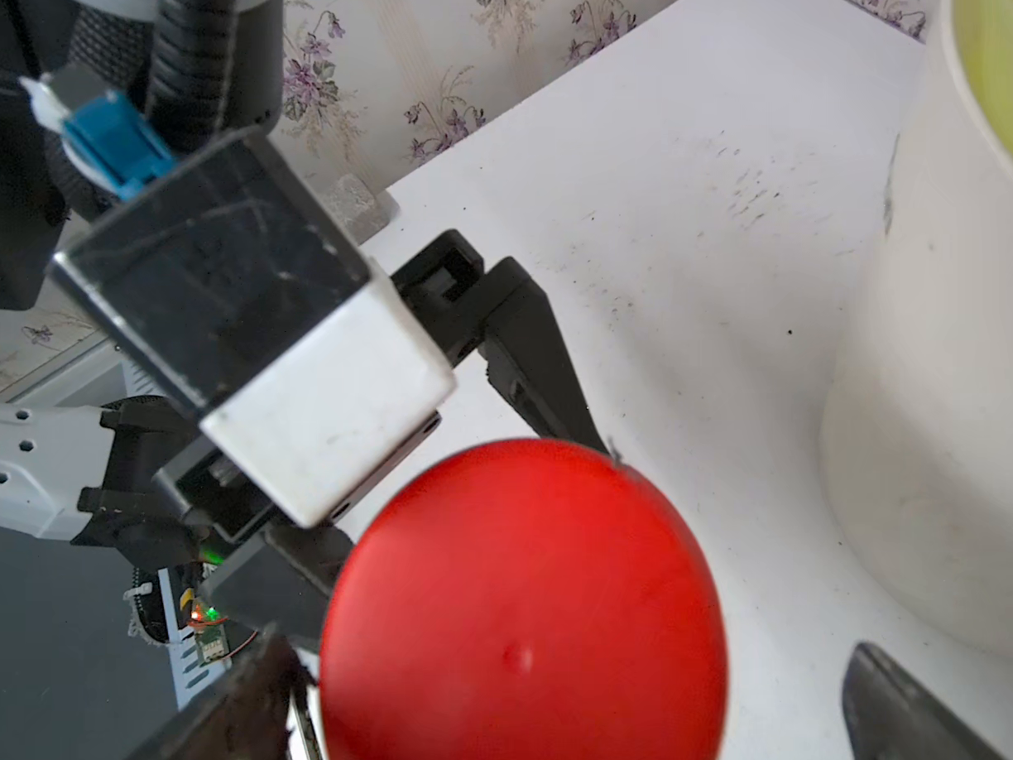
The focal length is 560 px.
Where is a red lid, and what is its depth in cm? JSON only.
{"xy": [525, 658], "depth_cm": 9.2}
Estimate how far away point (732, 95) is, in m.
0.582
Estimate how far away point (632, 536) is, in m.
0.097
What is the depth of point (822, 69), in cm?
57.5
